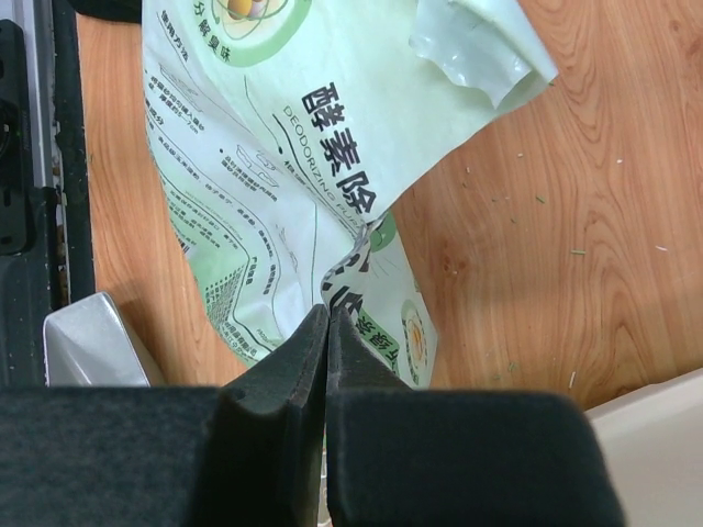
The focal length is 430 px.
What's the z-distance of pixel column 564, row 89 from the camera? Report lengths in millimetres.

about 300 mm

What's the z-distance of pixel column 79, row 144 from the camera? Report lengths in millimetres.

about 354 mm

What's the z-distance of pixel column 301, row 473 from the camera? Report lengths in millimetres.

about 61 mm

What's the z-distance of pixel column 122, row 200 from the camera? Report lengths in millimetres.

about 338 mm

What's the z-distance of pixel column 109, row 59 from the camera? Report lengths in millimetres.

about 353 mm

What's the z-distance of pixel column 684, row 423 from the camera? Report lengths in millimetres.

about 187 mm

How far from pixel column 36, row 301 is pixel column 122, row 200? Report lengths in millimetres.

about 107 mm

